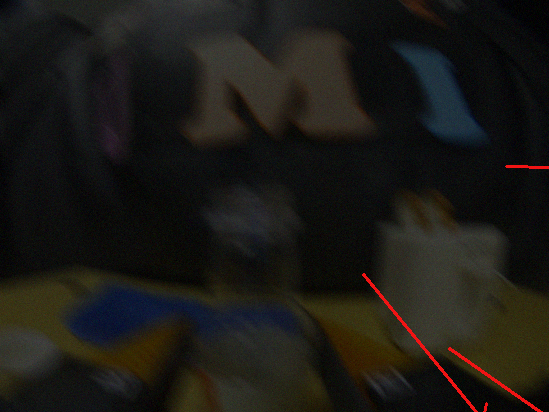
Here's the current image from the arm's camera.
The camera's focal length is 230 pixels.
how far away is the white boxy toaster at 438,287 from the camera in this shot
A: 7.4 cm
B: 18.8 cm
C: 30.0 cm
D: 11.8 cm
B
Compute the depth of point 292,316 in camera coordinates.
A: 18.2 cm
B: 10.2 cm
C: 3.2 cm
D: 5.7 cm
B
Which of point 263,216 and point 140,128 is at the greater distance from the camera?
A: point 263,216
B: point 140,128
B
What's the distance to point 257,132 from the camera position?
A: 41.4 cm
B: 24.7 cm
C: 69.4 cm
A
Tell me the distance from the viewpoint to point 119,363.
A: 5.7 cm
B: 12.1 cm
A
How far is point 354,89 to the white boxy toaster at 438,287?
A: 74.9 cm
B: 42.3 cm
B
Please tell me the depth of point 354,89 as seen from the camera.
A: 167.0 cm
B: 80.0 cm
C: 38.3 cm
C
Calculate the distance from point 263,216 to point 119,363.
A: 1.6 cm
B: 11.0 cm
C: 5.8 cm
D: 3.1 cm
B
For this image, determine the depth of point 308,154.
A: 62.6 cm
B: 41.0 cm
B
